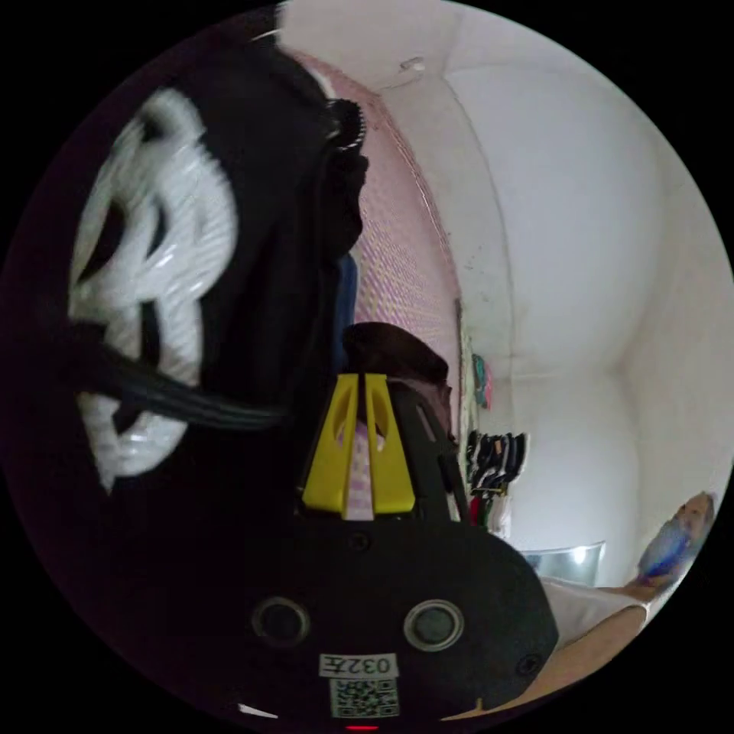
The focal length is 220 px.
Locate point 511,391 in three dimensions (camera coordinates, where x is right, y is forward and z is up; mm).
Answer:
(2053, 2714, -245)

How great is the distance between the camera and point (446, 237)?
1469mm

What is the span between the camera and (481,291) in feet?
5.981

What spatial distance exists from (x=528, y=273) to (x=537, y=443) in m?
2.099

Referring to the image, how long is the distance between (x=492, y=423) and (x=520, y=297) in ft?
5.618

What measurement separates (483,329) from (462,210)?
1.352 metres

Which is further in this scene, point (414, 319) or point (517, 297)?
point (517, 297)

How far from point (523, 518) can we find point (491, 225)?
3.131 m

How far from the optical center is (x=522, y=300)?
1729mm

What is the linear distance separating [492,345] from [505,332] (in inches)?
10.67

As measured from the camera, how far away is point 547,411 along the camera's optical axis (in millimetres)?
2333

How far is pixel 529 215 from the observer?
1037 mm

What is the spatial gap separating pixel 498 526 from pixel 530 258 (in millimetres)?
2060

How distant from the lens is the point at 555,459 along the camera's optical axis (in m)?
2.010

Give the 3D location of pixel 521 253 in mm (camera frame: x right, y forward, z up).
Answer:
(1259, 1338, 1002)

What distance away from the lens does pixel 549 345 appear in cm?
208.2

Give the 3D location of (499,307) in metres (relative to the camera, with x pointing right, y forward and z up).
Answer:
(1.336, 1.905, 0.687)

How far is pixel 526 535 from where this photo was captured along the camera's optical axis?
1.765 metres

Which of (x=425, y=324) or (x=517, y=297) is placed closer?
(x=425, y=324)

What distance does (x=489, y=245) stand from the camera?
4.568 feet
